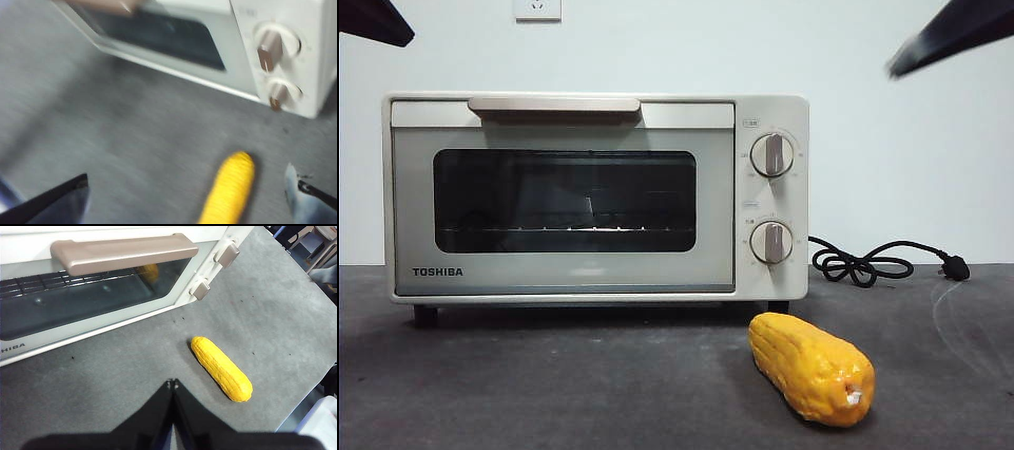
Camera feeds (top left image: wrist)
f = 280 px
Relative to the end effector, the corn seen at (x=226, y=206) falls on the right.
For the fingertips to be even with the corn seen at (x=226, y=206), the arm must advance 13.7cm.
